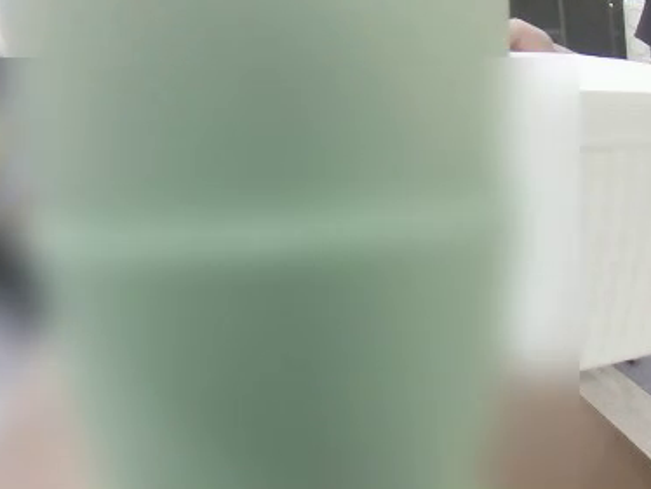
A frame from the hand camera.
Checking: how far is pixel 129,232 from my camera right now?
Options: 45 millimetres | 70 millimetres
70 millimetres
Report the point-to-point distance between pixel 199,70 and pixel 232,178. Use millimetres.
13 millimetres
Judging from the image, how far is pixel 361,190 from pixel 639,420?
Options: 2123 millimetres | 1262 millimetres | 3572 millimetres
2123 millimetres
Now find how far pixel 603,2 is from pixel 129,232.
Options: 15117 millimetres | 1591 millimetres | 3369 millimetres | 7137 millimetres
7137 millimetres
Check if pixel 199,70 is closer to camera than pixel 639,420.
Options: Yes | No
Yes
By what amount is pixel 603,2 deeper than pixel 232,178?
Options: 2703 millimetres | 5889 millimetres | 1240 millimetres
5889 millimetres
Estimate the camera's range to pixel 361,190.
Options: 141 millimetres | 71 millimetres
71 millimetres
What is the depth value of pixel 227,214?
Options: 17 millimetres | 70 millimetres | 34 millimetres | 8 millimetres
70 millimetres
